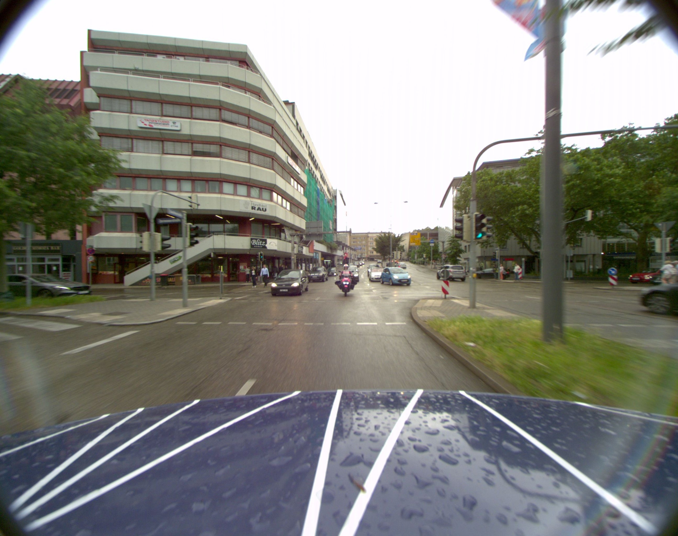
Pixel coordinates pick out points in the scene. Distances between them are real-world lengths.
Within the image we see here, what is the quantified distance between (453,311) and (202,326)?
781cm

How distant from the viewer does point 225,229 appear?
25495 millimetres

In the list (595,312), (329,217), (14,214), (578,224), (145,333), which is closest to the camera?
(145,333)

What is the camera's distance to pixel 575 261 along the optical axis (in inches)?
1692

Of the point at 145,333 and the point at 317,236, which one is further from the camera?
the point at 317,236

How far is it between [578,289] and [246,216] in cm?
2720

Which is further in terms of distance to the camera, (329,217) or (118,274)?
(329,217)

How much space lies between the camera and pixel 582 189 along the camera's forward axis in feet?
70.4

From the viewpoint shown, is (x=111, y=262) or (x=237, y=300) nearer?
(x=237, y=300)

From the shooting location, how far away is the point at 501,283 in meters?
21.5

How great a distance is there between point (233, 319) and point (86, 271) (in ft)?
85.0

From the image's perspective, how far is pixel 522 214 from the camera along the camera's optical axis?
2536 centimetres

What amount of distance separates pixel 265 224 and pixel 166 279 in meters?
10.8

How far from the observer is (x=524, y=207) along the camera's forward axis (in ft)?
81.9

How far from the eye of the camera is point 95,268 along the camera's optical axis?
23.6 m

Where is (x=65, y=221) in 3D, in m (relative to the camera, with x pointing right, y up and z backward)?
(-11.50, 2.07, -9.95)

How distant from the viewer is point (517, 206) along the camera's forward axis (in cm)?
2723

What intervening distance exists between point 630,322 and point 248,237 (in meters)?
24.7

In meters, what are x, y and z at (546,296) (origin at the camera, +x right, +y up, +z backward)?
(3.43, -0.43, -3.96)

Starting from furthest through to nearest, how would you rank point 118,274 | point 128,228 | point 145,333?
1. point 118,274
2. point 128,228
3. point 145,333

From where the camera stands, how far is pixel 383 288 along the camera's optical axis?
17.4 meters

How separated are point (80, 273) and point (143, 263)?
5.04m

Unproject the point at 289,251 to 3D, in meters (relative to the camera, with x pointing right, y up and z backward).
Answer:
(-6.18, 2.27, -28.68)
